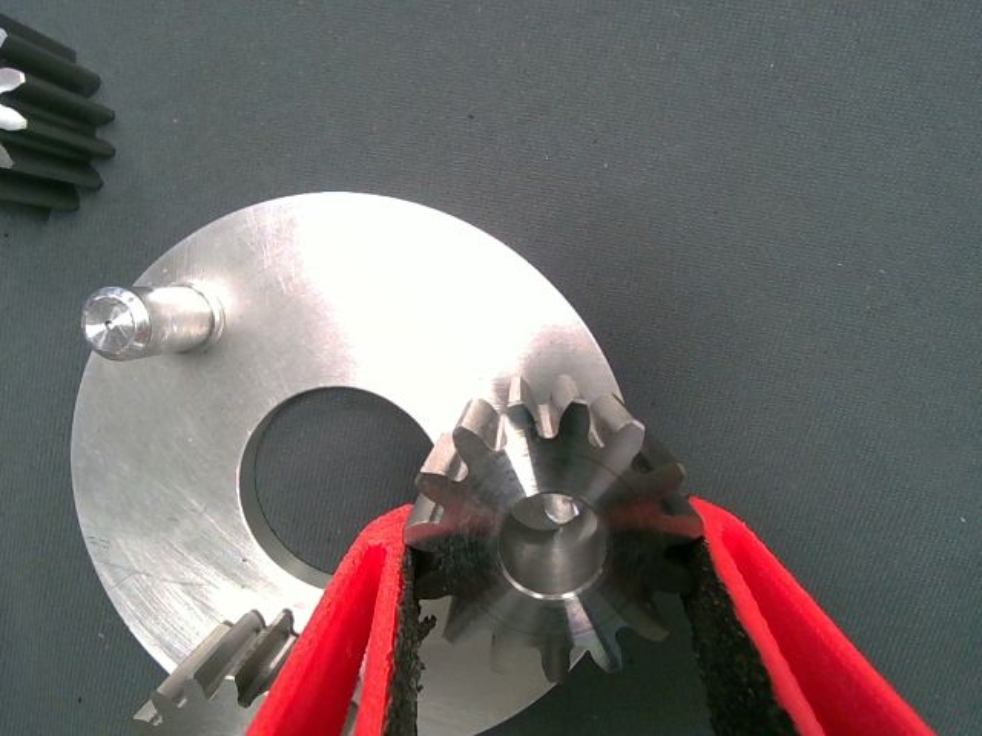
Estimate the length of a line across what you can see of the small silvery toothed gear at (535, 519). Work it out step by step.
Physical span ≈ 4.0 cm
Edge pixels: (421, 473), (688, 582)
Span in the image = √((688 − 421)² + (582 − 473)²) = 288 px
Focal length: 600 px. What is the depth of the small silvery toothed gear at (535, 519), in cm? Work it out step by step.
Distance from the camera = focal length × physical span / span in the image = 600 × 4.0 / 288 = 8.3 cm
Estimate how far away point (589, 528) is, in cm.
8.4
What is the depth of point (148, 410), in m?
0.142
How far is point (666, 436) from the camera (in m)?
0.138
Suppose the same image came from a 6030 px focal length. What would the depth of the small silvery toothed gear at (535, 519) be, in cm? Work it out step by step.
Distance from the camera = focal length × physical span / span in the image = 6030 × 4.0 / 288 = 83.8 cm
